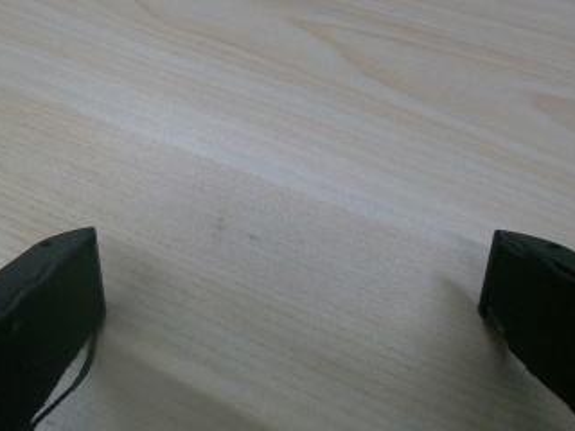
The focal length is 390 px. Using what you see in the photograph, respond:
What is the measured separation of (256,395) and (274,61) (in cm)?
10.7

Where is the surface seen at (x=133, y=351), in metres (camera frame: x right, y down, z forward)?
(-0.038, 0.034, 0.094)

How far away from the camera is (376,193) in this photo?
118 mm

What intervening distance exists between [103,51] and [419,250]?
0.13 meters

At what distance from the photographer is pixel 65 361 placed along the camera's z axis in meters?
0.07

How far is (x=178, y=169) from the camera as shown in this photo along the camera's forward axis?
11.6 cm

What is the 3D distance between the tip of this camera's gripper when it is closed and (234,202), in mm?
20

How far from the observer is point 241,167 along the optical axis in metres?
0.12

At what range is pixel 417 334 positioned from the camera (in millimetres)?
102

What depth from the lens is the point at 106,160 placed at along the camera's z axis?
0.379 feet

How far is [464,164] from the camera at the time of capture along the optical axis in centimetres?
12.3

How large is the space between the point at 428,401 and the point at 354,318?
0.03 metres

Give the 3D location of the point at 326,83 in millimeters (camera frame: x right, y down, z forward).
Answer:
(13, -45, 134)

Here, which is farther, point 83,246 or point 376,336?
point 376,336

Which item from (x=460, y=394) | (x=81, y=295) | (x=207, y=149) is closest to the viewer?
(x=81, y=295)

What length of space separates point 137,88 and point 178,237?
5.7 cm

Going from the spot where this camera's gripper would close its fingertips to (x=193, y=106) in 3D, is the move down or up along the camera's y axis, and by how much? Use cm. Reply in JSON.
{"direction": "up", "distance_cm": 4.4}

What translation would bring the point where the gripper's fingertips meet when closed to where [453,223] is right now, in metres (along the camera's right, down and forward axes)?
(0.048, -0.006, 0.003)

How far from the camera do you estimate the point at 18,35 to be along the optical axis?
0.448ft

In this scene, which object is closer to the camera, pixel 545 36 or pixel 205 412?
pixel 205 412

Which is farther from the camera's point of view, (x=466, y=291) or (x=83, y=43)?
(x=83, y=43)

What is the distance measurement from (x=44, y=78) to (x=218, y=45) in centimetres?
6.2

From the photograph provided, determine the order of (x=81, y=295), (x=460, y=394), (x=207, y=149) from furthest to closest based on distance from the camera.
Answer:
(x=207, y=149) > (x=460, y=394) > (x=81, y=295)

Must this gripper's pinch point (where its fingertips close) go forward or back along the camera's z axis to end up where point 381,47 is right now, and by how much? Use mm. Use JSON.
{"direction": "forward", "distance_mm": 30}

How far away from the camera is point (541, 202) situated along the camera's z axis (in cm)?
12.0

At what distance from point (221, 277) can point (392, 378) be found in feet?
0.16

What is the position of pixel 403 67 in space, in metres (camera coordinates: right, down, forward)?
(0.040, -0.051, 0.139)
